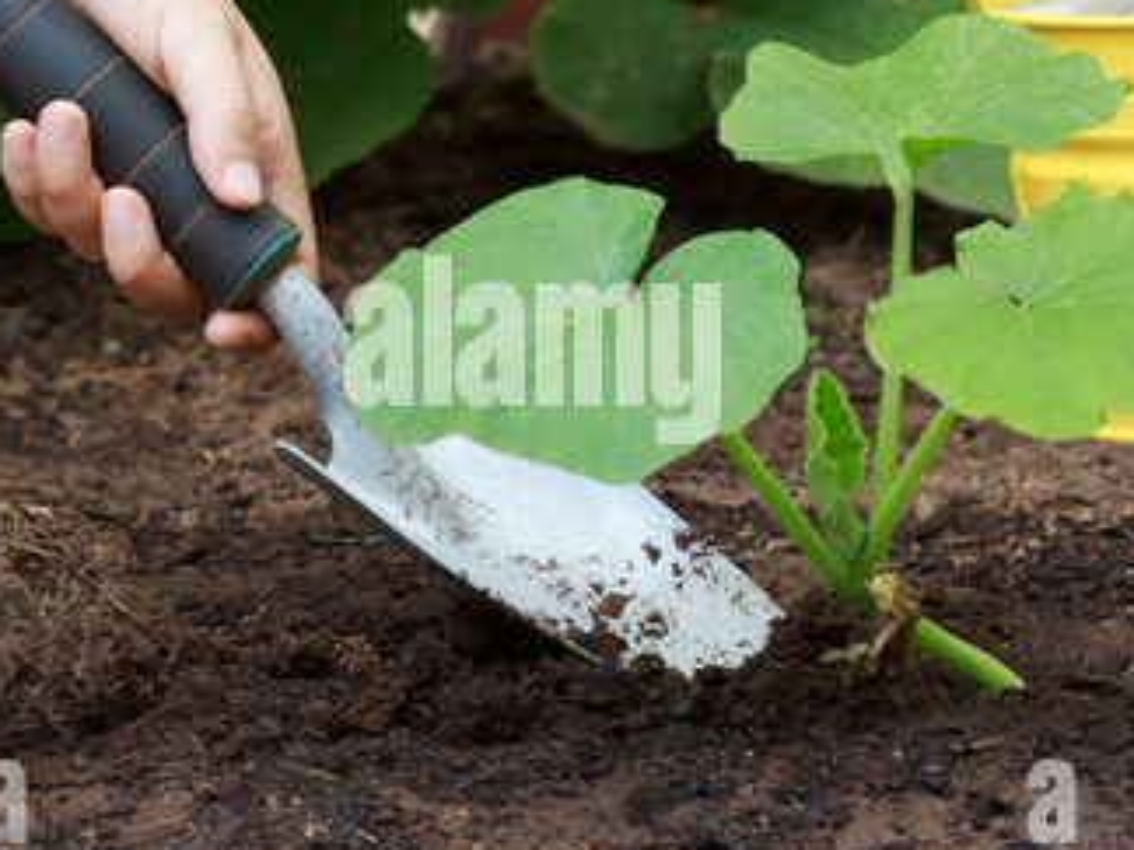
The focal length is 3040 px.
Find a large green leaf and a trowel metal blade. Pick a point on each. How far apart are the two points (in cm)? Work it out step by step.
Large green leaf: at (575, 334), depth ≈ 60.4 cm
Trowel metal blade: at (526, 526), depth ≈ 69.8 cm
Gap across the image ≈ 4.3 cm
Depth gap = 69.8 - 60.4 = 9.4 cm
Total distance = √(gap across the image² + depth gap²) = √(4.3² + 9.4²) = 10.3 cm
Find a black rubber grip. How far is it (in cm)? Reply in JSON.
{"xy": [89, 78], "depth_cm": 69.2}
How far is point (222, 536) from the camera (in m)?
0.78
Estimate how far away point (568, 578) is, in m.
0.69
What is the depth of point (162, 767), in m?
0.64
